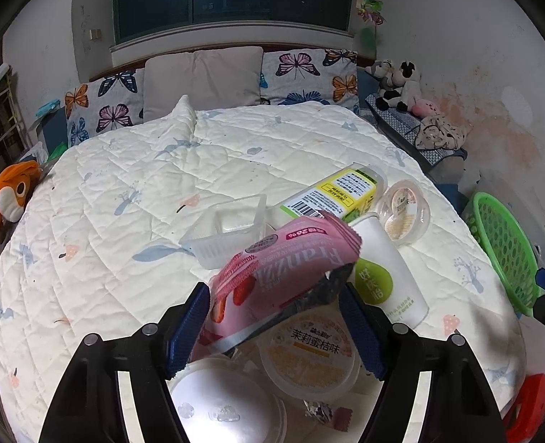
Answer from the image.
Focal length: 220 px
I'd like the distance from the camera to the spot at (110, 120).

Roughly 78.4 centimeters from the viewpoint.

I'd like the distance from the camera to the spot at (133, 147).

Roughly 33.5 centimeters from the viewpoint.

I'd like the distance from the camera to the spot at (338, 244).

Roughly 10.1 centimeters from the viewpoint.

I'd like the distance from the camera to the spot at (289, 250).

Roughly 10.5 centimeters from the viewpoint.

